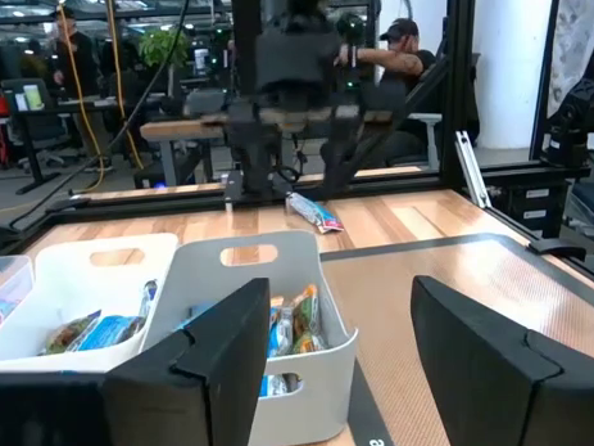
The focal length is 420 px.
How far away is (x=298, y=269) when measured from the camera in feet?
1.424

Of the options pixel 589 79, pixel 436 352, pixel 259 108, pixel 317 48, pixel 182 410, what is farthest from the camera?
pixel 589 79

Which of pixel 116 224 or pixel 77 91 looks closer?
pixel 116 224

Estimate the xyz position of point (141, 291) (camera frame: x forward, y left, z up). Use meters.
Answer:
(0.443, 0.164, -0.072)

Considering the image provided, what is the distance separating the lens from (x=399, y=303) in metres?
0.434

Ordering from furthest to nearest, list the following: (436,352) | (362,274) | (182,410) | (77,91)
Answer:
(77,91) → (362,274) → (436,352) → (182,410)

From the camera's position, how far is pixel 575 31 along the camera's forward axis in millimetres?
2355

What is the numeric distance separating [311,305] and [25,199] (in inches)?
147.20

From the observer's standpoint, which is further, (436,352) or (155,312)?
(155,312)

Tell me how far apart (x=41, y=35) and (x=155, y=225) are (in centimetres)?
384.0

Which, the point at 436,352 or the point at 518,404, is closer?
the point at 518,404

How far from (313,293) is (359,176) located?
19.30 inches

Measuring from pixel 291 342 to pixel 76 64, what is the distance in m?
3.894

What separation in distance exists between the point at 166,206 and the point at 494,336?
73.6 centimetres

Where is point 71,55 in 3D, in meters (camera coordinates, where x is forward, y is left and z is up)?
(3.445, 1.863, 1.376)

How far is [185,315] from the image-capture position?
40.7 centimetres

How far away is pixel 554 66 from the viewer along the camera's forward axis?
2.531 m

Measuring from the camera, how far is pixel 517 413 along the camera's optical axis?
0.061 metres

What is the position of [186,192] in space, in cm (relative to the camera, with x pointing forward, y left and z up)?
(82.8, 21.8, 6.1)

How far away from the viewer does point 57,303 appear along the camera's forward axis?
41.9 cm

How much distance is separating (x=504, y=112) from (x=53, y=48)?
370.8 cm

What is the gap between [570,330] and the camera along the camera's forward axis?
371 millimetres

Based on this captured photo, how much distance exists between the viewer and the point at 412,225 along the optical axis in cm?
63.2
